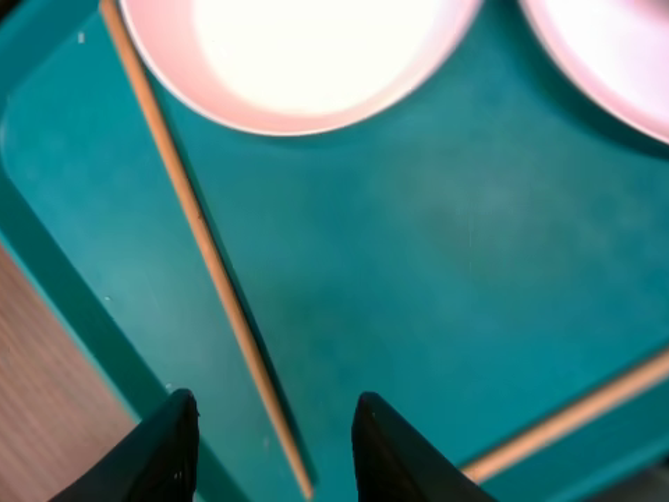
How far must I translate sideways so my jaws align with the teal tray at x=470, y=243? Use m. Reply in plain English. The lateral move that lines the hand up with the teal tray at x=470, y=243 is 0.082 metres right.
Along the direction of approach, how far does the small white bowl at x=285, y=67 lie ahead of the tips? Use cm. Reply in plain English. Along the gripper's pointing direction, the small white bowl at x=285, y=67 lies ahead of the fingertips by 12.5 centimetres.
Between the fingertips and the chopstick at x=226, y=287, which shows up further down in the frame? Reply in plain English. In the frame, the fingertips appear further down.
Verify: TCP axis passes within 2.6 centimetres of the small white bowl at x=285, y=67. no
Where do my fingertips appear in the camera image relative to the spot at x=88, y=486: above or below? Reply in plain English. In the camera image, the fingertips are above the spot at x=88, y=486.
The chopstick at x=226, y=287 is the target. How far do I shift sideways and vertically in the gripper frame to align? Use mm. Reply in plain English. In the gripper's own frame, pointing the fingers straight at the chopstick at x=226, y=287 calls for a shift of 22 millimetres left and 32 millimetres down.
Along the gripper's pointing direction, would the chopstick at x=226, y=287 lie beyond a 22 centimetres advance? no
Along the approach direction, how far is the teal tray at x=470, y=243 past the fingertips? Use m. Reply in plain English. The gripper's remaining advance to be level with the teal tray at x=470, y=243 is 0.102 metres.
